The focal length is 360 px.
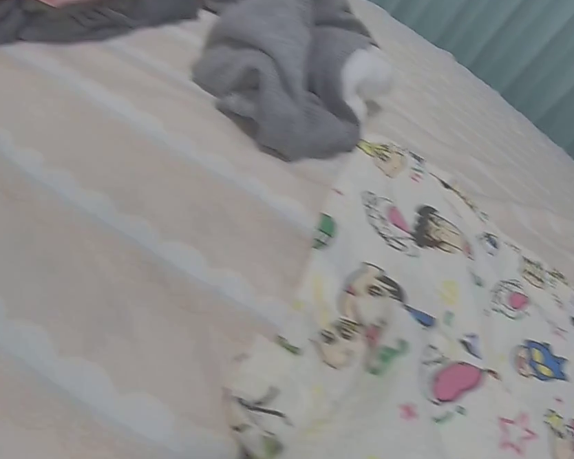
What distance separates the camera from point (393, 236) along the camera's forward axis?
0.818 feet

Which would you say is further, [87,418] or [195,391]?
[195,391]

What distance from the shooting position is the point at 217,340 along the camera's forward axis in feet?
0.536

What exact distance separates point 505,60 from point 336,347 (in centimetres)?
154.3

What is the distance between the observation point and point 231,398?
14.4 cm

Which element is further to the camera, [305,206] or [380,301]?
[305,206]

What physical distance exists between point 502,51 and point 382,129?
4.106 ft

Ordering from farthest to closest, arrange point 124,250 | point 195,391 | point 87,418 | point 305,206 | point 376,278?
1. point 305,206
2. point 376,278
3. point 124,250
4. point 195,391
5. point 87,418

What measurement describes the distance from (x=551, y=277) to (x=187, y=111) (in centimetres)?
38.7

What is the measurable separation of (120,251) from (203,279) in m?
0.043

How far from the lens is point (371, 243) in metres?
0.240

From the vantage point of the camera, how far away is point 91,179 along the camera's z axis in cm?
20.8

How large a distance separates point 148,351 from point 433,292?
6.97 inches

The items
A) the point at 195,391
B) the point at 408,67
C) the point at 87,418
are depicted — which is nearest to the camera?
the point at 87,418

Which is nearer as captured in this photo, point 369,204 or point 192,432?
point 192,432

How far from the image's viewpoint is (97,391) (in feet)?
0.426

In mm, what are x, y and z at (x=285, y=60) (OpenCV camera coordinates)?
(-6, -121, 262)

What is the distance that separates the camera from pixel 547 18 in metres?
1.078

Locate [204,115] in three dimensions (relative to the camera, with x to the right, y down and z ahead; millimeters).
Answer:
(-64, -87, 286)

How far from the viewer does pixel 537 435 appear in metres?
0.147

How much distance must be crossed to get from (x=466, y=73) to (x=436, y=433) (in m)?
1.107

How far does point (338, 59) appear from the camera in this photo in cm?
30.7

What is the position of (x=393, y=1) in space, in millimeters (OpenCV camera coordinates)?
(342, -903, 1290)
